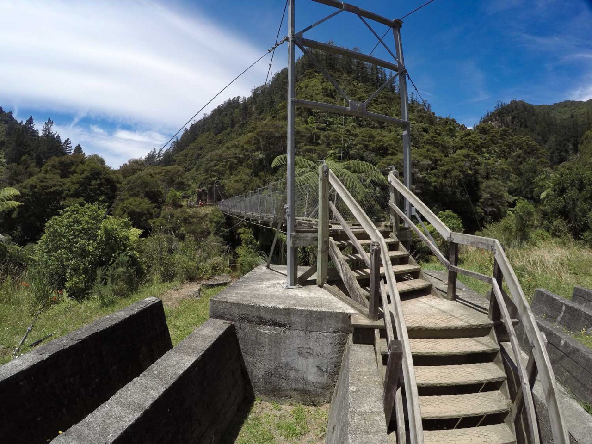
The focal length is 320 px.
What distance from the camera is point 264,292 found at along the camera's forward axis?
4.20m

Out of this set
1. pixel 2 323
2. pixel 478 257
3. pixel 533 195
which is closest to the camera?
pixel 2 323

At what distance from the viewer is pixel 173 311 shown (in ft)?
21.7

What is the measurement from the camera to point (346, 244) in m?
4.31

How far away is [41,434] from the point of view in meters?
2.73

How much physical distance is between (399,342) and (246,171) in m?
22.6

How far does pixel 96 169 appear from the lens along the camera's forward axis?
83.3ft

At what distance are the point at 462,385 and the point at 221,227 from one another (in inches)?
663

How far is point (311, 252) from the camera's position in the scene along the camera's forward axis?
9.84 meters

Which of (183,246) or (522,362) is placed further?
(183,246)

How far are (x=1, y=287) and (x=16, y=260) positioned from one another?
11.6ft

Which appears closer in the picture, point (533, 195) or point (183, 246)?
point (183, 246)

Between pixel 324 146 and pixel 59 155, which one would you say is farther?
pixel 59 155

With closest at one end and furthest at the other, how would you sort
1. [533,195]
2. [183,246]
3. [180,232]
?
[183,246] < [180,232] < [533,195]

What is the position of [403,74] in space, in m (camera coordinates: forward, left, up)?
(4.62, -1.53, 2.11)

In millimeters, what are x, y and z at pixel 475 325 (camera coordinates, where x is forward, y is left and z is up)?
(3027, -1681, -967)

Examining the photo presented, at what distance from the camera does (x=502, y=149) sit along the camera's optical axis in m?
42.0

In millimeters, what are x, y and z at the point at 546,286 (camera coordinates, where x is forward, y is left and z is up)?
(6004, -4647, -1206)

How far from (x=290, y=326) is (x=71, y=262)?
8.42 m

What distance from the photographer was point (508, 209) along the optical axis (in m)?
22.4

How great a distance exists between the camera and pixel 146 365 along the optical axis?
13.0 feet

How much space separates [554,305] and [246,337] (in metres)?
4.20

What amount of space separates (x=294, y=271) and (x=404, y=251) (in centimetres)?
149
